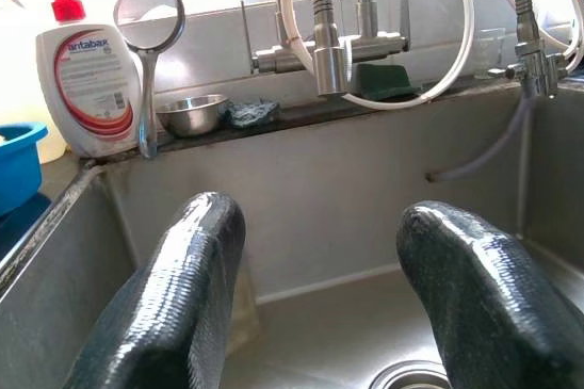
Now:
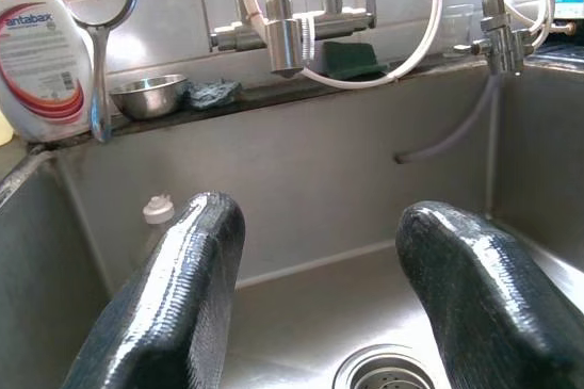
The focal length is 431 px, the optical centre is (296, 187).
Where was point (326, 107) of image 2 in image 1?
[360, 126]
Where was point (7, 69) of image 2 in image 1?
[67, 90]
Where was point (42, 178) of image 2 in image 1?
[94, 191]
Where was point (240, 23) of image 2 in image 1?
[280, 47]
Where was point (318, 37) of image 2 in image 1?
[354, 60]
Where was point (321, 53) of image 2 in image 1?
[355, 75]
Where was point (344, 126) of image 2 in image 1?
[377, 145]
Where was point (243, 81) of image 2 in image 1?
[281, 101]
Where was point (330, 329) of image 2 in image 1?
[362, 344]
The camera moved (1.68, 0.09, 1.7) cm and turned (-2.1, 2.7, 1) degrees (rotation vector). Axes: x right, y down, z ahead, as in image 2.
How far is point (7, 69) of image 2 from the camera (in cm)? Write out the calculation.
In image 1: (67, 90)
Lens distortion: small
Corrected for the turn = (67, 90) rotated by (2.1, -2.7, -1) degrees = (36, 75)
Parallax in x = 36 - 7 = 29 px
Pixels from centre = 36 - 296 = -260 px
Depth = (focal length · move right - pixels from centre · move ahead) / parallax = (431 · 1.68 - (-260) · 1.7) / 29 = (724.08 - (-442)) / 29 = 1166.08 / 29 = 40.2 cm
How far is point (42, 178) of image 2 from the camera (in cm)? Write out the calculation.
In image 1: (94, 191)
Lens distortion: small
Corrected for the turn = (94, 191) rotated by (2.1, -2.7, -1) degrees = (69, 179)
Parallax in x = 69 - 42 = 27 px
Pixels from centre = 69 - 296 = -227 px
Depth = (focal length · move right - pixels from centre · move ahead) / parallax = (431 · 1.68 - (-227) · 1.7) / 27 = (724.08 - (-385.9)) / 27 = 1109.98 / 27 = 41.1 cm
